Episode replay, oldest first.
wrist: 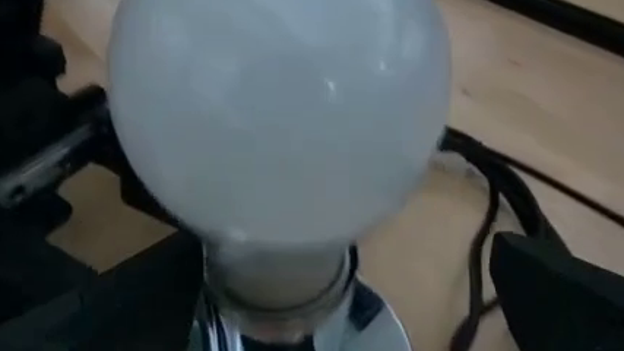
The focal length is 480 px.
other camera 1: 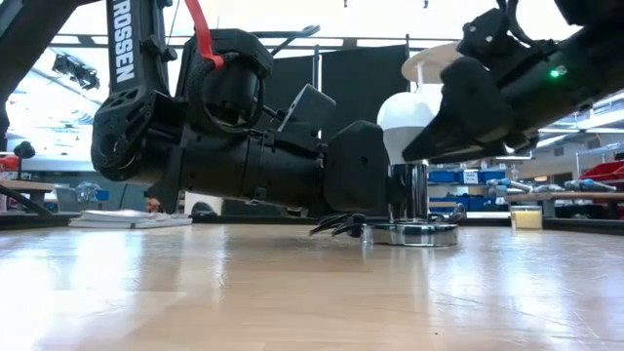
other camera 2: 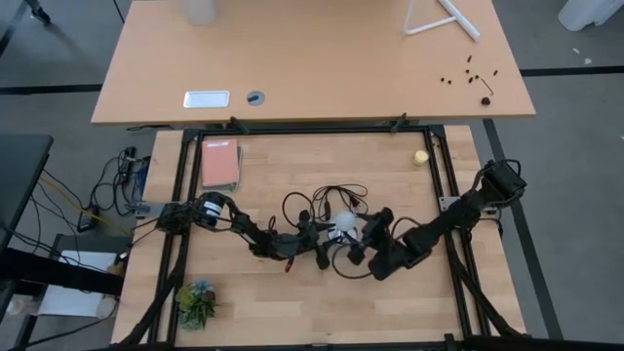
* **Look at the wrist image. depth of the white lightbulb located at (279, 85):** 7.0 cm.
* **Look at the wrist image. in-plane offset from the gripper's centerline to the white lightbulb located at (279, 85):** 1.4 cm left and 4.1 cm up.
